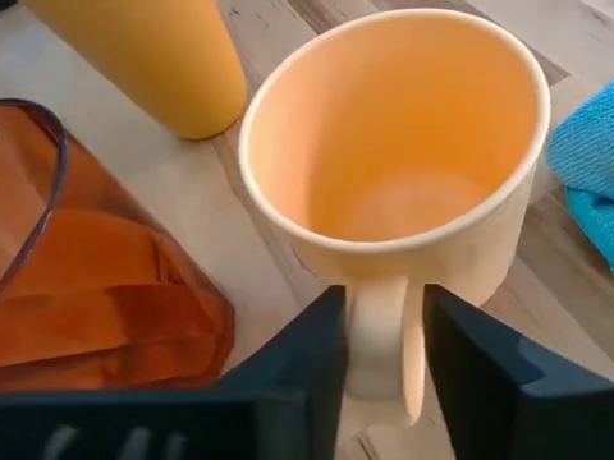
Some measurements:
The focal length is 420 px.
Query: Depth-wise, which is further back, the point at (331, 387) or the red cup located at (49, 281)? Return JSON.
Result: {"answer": "red cup located at (49, 281)"}
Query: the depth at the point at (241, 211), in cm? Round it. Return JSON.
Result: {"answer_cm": 24}
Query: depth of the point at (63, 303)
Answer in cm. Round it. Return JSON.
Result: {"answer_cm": 11}
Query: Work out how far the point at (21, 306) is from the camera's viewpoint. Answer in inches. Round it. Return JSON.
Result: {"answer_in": 4}
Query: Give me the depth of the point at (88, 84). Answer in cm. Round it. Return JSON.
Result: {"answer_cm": 37}
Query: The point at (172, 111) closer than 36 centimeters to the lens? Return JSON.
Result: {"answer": true}
